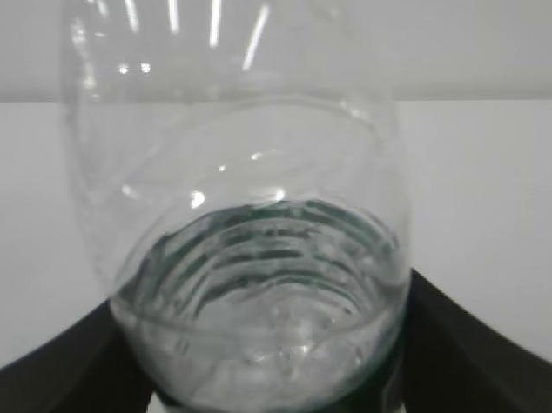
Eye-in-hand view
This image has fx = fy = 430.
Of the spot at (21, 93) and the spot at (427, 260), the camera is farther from the spot at (21, 93).
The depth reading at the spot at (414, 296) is 4 inches.
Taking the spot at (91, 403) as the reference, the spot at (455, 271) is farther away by 5 inches.
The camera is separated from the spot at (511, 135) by 11 inches.
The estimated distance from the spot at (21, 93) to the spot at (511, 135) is 19 inches.
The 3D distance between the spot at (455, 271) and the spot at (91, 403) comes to 6 inches.
